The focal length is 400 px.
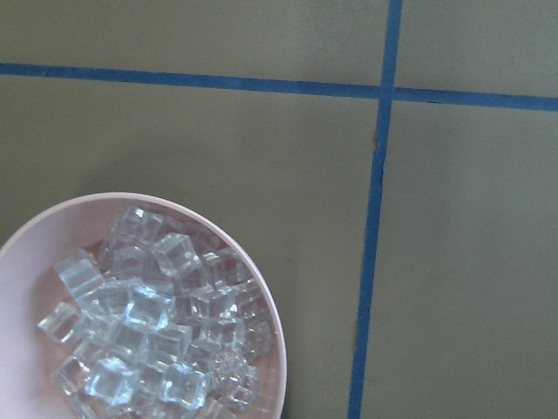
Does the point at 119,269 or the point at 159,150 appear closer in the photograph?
the point at 119,269

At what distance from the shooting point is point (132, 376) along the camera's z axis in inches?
10.64

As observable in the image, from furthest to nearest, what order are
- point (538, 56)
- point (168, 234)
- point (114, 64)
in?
point (114, 64), point (538, 56), point (168, 234)

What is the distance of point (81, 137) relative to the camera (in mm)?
347

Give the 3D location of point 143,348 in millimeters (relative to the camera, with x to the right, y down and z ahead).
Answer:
(-93, 96, 275)

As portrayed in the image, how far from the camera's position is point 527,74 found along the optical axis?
305 mm

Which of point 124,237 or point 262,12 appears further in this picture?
point 262,12

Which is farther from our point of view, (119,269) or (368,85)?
(368,85)

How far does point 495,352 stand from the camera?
31.1cm

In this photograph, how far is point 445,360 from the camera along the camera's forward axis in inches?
12.39

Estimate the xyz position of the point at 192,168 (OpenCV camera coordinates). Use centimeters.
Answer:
(-7.3, -3.3, 33.6)

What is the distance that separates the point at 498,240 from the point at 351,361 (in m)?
0.148

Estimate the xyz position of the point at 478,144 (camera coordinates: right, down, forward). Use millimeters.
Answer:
(152, -49, 310)

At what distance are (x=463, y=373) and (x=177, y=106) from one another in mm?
313

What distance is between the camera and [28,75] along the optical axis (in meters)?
0.352

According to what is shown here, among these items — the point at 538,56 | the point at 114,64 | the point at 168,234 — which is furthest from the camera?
the point at 114,64

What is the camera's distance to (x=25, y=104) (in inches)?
13.87

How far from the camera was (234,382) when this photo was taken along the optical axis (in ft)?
0.919

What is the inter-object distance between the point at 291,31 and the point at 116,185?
0.636 feet

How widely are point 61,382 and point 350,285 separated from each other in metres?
0.229

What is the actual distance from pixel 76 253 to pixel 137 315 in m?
0.072

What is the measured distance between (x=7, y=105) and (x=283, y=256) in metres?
0.277

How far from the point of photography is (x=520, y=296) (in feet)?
1.011
